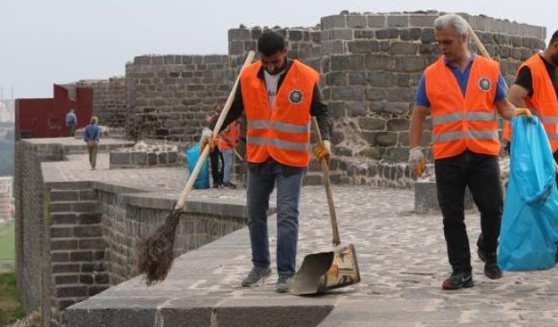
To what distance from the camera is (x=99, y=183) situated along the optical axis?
19211 mm

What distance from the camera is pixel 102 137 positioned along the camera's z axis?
38310mm

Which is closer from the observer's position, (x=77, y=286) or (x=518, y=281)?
(x=518, y=281)

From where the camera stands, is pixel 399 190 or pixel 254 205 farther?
pixel 399 190

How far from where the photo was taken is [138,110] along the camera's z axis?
36218 mm

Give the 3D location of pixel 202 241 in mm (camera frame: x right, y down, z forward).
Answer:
(-723, 736, 14659)

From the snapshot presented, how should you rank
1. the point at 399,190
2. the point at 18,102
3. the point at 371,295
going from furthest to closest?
the point at 18,102 → the point at 399,190 → the point at 371,295

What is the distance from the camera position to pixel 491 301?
25.2 ft

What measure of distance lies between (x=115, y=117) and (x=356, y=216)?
32.0 meters

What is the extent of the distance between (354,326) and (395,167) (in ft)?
38.0

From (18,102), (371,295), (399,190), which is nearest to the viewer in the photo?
(371,295)

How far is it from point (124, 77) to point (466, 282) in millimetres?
37628

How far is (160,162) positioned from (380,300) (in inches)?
749

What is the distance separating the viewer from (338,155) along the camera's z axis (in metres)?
19.6

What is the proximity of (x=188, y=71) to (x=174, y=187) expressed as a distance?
664 inches

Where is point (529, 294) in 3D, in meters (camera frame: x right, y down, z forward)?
(1.29, 0.67, 7.91)

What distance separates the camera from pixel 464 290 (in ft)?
26.8

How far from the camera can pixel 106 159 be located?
29782 mm

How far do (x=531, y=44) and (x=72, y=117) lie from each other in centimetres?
2404

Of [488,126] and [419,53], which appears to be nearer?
[488,126]

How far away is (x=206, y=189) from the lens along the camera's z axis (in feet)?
62.8

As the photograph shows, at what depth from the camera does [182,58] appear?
35978mm

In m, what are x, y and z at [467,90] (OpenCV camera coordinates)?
(1.02, -0.40, 8.38)
